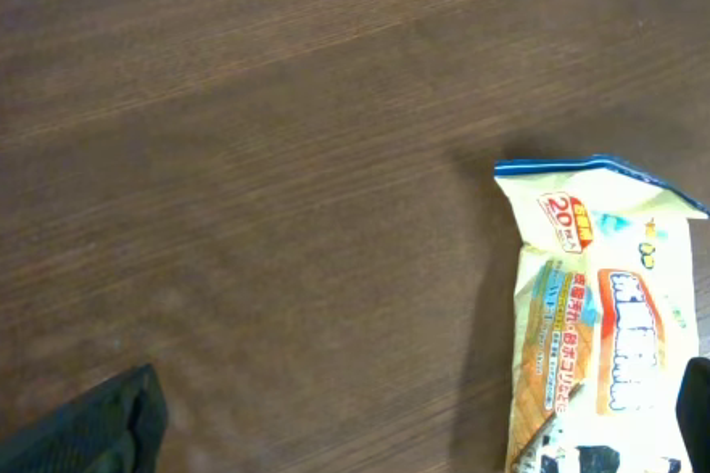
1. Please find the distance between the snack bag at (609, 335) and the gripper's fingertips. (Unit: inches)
9.0
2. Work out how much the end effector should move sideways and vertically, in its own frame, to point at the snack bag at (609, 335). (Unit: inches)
4.1 right, 4.8 down
